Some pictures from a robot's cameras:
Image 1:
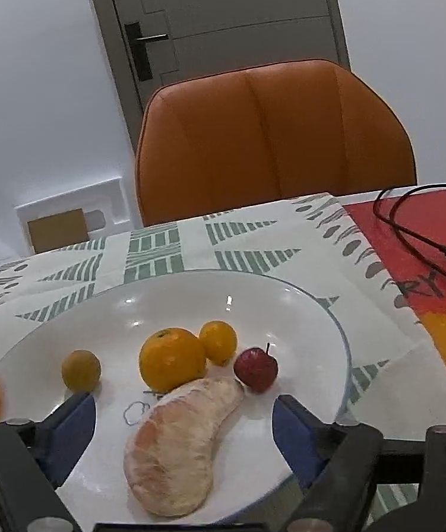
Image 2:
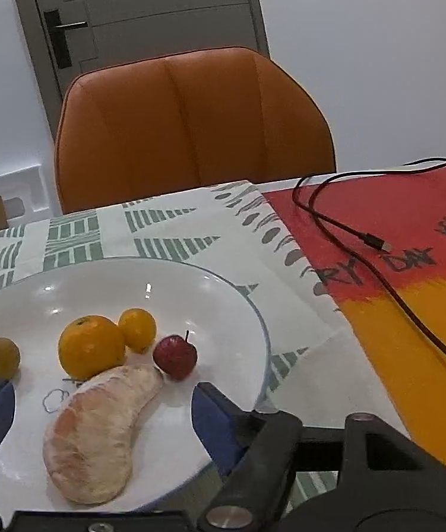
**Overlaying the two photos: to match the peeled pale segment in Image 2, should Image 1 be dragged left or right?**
Left

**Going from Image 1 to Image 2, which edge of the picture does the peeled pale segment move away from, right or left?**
Right

